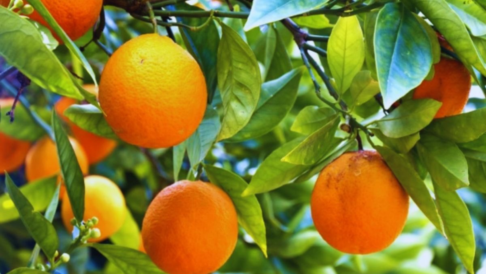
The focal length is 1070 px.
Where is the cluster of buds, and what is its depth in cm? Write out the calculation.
Pixel: (87, 229)
Opposite edges: (71, 223), (100, 234)
Size in the image = √((100 - 71)² + (234 - 223)²) = 31 px
Physical size ≈ 2.4 cm
Distance from the camera = focal length · physical size / size in the image = 1070 · 2.4 / 31 = 82.8 cm
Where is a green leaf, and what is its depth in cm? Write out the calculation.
Pixel: (236, 81)
Opposite edges: (235, 31), (237, 131)
Size in the image = √((237 - 235)² + (131 - 31)²) = 100 px
Physical size ≈ 6.9 cm
Distance from the camera = focal length · physical size / size in the image = 1070 · 6.9 / 100 = 73.8 cm
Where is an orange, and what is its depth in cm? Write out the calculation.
Pixel: (152, 92)
Opposite edges: (134, 38), (171, 145)
Size in the image = √((171 - 134)² + (145 - 38)²) = 113 px
Physical size ≈ 7.5 cm
Distance from the camera = focal length · physical size / size in the image = 1070 · 7.5 / 113 = 71.0 cm
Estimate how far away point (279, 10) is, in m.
0.679
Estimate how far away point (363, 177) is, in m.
0.780
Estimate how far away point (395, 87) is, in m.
0.674
